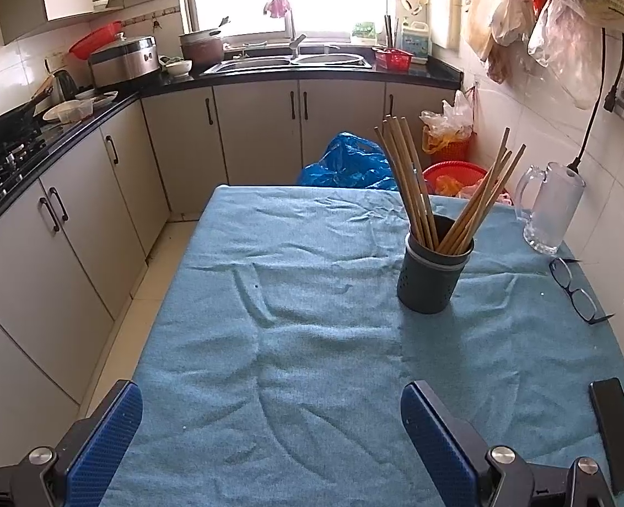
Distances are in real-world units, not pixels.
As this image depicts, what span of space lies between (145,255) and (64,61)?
1.235 m

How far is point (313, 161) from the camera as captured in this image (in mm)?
1554

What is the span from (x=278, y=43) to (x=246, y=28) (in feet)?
0.721

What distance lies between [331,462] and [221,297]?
249 millimetres

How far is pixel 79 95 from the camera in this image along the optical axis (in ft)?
4.026

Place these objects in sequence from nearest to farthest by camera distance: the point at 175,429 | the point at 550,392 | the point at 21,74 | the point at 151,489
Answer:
1. the point at 151,489
2. the point at 175,429
3. the point at 550,392
4. the point at 21,74

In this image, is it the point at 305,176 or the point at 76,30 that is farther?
the point at 76,30

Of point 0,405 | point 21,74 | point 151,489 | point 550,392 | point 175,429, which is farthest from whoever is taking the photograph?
point 21,74

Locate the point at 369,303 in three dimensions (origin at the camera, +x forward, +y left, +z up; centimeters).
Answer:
(42.7, -7.4, -6.3)

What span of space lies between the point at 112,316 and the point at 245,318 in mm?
1071

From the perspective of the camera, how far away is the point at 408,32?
1.460 m

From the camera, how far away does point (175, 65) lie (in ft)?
4.509

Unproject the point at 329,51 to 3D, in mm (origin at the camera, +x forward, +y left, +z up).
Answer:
(1595, -122, 1090)

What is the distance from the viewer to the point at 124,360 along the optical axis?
1.124m

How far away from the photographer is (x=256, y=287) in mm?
443

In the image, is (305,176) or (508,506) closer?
(508,506)

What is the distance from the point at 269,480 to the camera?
258 mm

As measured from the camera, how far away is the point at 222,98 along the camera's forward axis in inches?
53.03

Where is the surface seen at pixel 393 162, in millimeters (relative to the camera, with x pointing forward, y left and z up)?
(352, -90, 99)

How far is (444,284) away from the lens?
381 mm

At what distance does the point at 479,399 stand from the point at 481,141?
1.121 meters

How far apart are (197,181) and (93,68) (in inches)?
31.82

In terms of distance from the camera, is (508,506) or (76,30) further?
(76,30)
